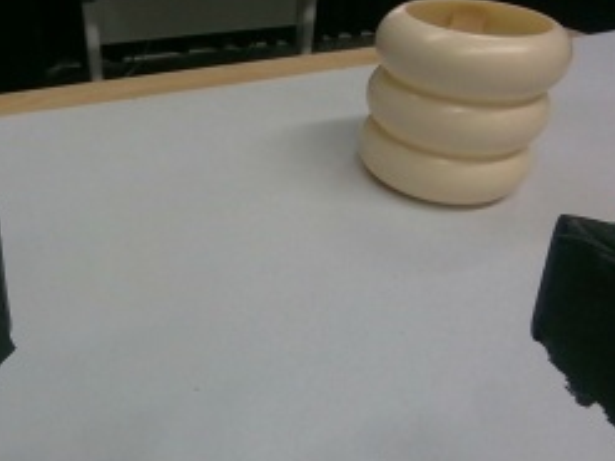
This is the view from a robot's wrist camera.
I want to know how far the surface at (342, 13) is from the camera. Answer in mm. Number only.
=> 2412
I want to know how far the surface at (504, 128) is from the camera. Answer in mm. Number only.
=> 308
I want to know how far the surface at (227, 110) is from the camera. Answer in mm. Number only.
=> 422
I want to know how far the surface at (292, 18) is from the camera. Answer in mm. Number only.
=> 1887
